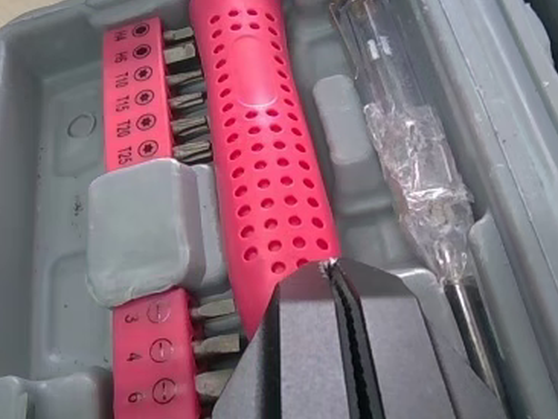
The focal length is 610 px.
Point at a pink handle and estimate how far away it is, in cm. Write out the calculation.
Pixel: (276, 217)
Endpoints: (213, 161), (313, 146)
Apparent size = sqrt((313 - 213)^2 + (161 - 146)^2) = 101 px
Actual size ≈ 2.1 cm
Depth = focal length * actual size / apparent size = 610 * 2.1 / 101 = 12.7 cm
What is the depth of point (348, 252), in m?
0.123
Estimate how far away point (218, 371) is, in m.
0.113
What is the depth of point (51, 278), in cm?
13.9
